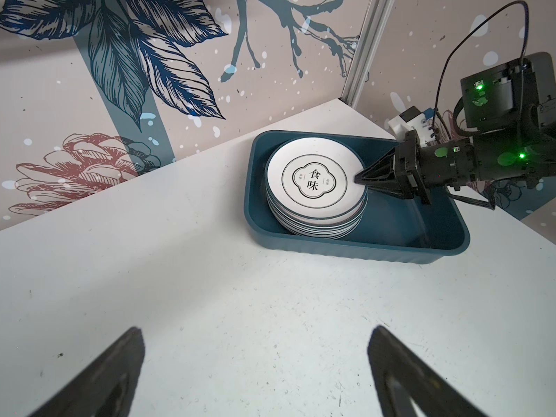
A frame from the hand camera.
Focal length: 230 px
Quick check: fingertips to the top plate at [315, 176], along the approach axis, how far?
The forward distance from the fingertips along the gripper's axis to the top plate at [315, 176] is 36 centimeters.
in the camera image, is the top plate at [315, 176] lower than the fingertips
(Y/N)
N.
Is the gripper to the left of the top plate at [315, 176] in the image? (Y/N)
Y
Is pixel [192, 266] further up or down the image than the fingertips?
Pixel [192, 266] is further up in the image.
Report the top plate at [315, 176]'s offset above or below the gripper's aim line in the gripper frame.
The gripper's vertical error to the top plate at [315, 176], expressed in its own frame, is 7 centimeters down.
